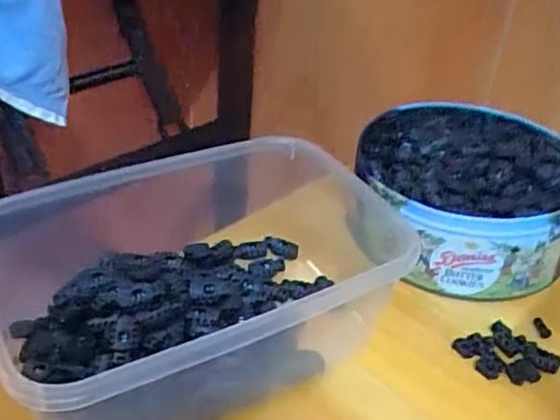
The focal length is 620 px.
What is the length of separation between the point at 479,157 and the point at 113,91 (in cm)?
40.8

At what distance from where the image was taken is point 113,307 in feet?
1.26

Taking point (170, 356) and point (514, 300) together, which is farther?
point (514, 300)

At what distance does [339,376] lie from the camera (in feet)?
1.30

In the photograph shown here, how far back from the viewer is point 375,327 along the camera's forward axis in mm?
433

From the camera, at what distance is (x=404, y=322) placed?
0.44 meters

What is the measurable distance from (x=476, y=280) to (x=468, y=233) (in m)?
0.04

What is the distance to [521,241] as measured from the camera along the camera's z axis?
17.27 inches

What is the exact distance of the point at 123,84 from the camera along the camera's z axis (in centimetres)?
67.7

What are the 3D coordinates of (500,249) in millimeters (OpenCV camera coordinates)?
(159, 29, 440)

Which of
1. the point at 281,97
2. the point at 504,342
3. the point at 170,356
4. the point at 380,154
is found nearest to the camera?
the point at 170,356

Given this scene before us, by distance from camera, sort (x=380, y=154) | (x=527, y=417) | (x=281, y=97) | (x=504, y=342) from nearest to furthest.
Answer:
(x=527, y=417) → (x=504, y=342) → (x=380, y=154) → (x=281, y=97)

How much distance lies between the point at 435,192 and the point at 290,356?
0.584 ft

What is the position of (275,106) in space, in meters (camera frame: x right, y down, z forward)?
(-0.005, -0.123, 0.735)

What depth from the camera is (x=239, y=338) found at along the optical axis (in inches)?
11.90

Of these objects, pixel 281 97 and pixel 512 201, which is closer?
pixel 512 201

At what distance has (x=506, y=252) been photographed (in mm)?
442

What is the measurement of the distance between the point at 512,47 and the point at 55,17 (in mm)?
431

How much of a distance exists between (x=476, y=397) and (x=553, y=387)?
0.189 feet

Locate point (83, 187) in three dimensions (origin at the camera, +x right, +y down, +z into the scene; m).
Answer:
(-0.129, -0.015, 0.411)

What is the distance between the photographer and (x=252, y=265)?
464mm

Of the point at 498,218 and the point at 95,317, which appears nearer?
the point at 95,317
